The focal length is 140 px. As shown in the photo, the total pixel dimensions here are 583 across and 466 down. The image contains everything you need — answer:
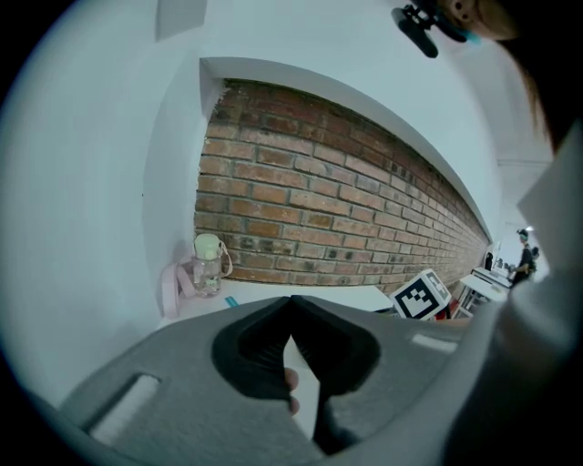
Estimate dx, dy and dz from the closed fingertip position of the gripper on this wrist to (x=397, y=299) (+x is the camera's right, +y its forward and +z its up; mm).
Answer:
(156, 59, -52)

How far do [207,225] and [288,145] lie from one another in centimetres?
37.2

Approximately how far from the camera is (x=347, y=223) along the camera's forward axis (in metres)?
0.507

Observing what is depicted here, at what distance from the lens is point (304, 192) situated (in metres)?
0.448

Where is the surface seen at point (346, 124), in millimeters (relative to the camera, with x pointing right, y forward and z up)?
(203, 410, 397)

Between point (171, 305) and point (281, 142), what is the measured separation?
21.77 inches

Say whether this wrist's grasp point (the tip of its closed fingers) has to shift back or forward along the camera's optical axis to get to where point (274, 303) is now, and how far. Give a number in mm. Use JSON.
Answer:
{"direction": "back", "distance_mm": 17}

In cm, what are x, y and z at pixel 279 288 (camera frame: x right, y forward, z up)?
(-4.6, 49.4, -21.2)

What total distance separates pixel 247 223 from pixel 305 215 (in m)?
0.198

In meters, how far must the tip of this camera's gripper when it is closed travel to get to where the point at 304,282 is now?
0.453

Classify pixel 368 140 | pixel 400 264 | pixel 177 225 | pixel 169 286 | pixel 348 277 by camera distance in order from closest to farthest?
1. pixel 169 286
2. pixel 177 225
3. pixel 368 140
4. pixel 348 277
5. pixel 400 264

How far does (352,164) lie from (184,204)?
57.7cm

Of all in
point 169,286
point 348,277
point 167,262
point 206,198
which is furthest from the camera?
point 348,277

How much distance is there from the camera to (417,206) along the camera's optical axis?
0.569m

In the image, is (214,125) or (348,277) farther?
(348,277)

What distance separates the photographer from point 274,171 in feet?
1.358

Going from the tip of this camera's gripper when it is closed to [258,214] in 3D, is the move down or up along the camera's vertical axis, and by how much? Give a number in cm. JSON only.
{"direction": "up", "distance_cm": 11.0}

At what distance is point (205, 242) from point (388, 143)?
76.9 centimetres

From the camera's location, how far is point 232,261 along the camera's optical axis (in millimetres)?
456

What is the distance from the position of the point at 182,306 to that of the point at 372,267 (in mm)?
744

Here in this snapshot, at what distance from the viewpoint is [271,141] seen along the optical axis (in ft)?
1.274

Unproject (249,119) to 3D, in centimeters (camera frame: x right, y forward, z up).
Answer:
(-13.4, 35.6, 35.8)

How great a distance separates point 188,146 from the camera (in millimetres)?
294

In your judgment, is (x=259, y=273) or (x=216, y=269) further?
(x=259, y=273)

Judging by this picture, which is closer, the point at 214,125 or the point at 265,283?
the point at 214,125

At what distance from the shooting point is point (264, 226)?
0.450 meters

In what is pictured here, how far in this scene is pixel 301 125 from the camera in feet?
1.275
